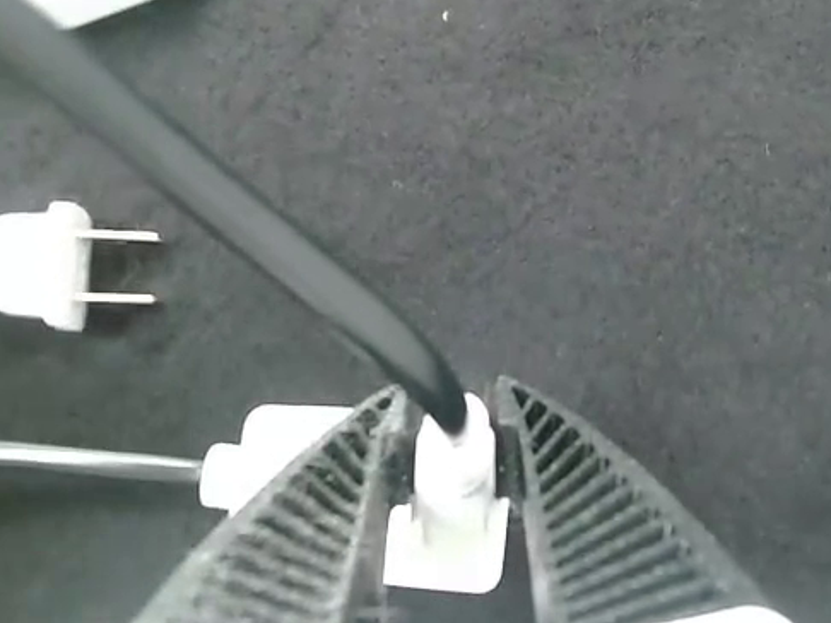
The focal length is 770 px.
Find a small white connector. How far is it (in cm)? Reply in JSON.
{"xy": [31, 255], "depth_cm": 14.5}
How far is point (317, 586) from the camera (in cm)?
8.6
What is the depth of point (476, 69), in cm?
17.3
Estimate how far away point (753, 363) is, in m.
0.166
